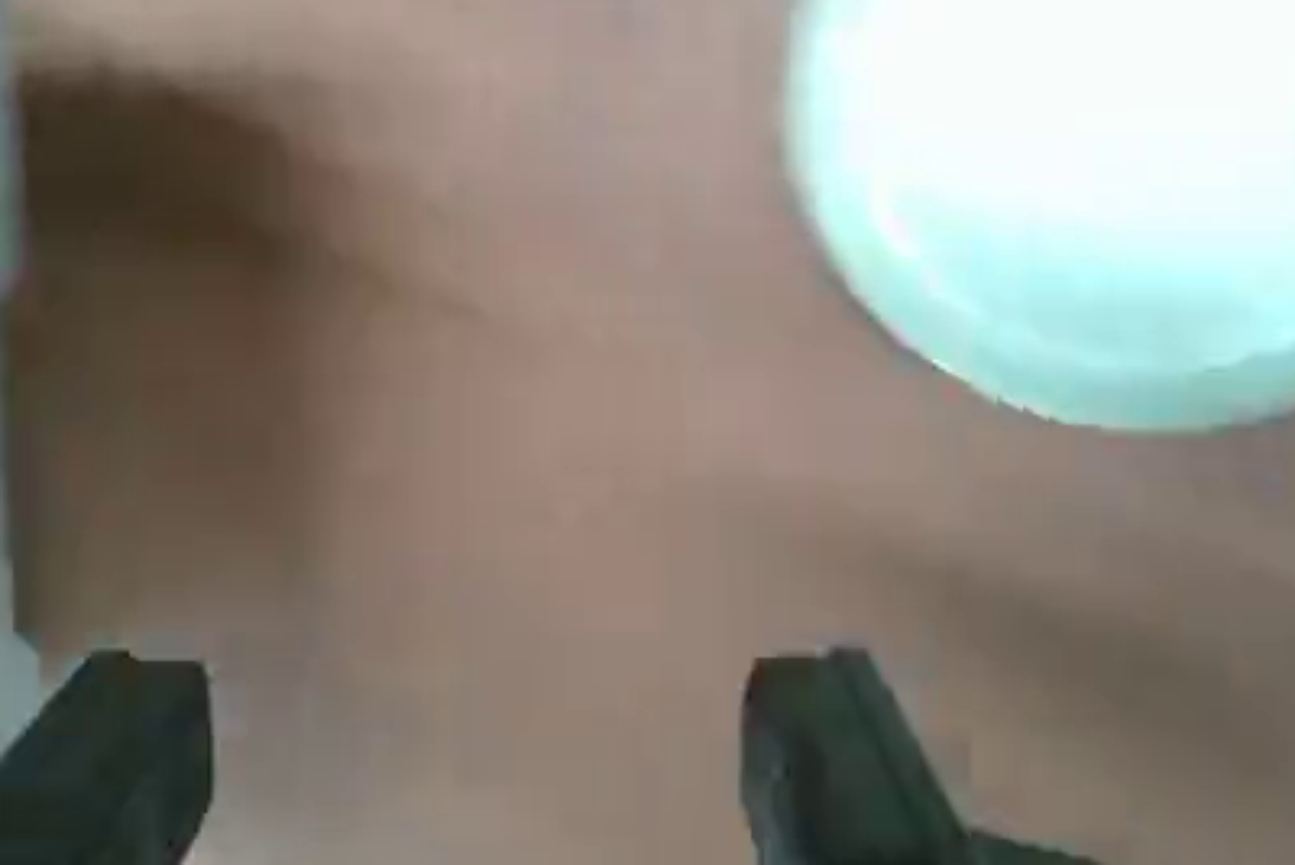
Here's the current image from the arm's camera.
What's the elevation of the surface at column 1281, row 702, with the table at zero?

0.000 meters

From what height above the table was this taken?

0.395 meters

